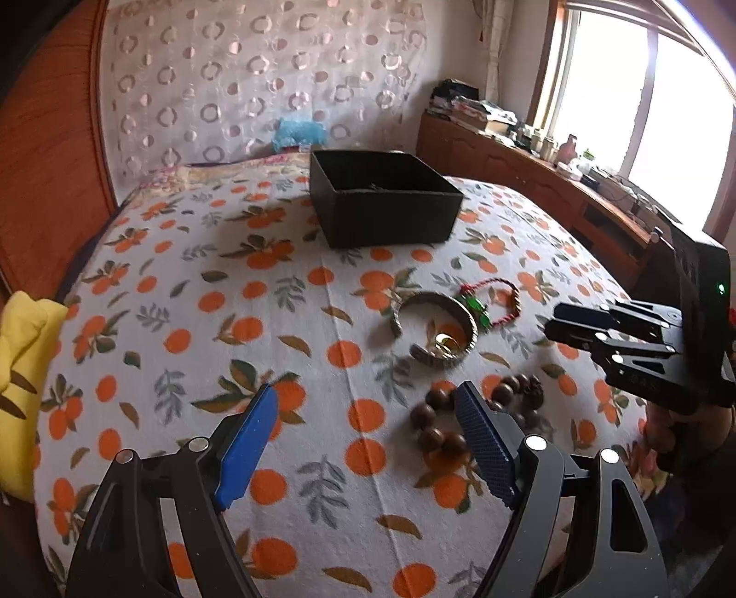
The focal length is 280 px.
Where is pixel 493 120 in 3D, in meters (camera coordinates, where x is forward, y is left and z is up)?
(1.353, -0.797, 1.220)

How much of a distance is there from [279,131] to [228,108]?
0.43 m

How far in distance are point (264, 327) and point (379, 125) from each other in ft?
7.17

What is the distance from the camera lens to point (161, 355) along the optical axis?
0.15 meters

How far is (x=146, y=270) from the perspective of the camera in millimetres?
200

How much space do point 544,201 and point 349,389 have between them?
4.943 ft

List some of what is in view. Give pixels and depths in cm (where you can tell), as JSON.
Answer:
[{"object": "silver bangle", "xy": [465, 317]}, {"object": "brown wooden bead bracelet", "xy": [428, 422]}, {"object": "cluttered wooden sideboard", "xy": [529, 179], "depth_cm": 121.6}, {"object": "black open box", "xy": [382, 216], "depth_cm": 23.4}, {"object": "red cord bracelet", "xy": [506, 303]}]

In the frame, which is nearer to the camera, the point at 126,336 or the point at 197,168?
the point at 126,336

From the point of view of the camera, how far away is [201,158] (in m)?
1.54

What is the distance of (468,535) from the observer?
10.5cm

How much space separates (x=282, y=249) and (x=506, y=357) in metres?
0.20

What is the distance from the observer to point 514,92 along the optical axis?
137.5 cm

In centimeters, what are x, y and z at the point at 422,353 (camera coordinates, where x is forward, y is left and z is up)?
(17.3, -3.4, -2.5)

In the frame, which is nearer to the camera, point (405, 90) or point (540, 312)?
point (540, 312)

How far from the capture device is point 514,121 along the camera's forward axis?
138.3 centimetres

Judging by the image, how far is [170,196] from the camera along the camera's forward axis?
0.30 meters

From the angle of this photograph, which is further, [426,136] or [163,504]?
[426,136]

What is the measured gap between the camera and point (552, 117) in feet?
4.34
